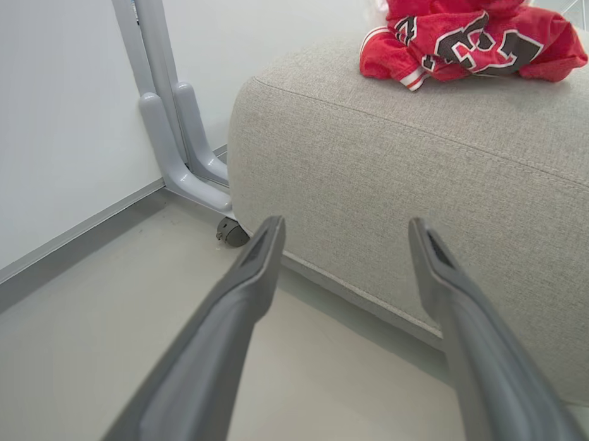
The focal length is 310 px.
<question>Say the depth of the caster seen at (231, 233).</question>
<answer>551 mm</answer>
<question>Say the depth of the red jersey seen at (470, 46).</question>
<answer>236 mm</answer>
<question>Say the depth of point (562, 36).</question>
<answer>238 mm</answer>
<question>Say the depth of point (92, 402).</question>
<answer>391 mm</answer>
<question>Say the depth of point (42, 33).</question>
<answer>382 mm</answer>
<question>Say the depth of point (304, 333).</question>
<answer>453 mm</answer>
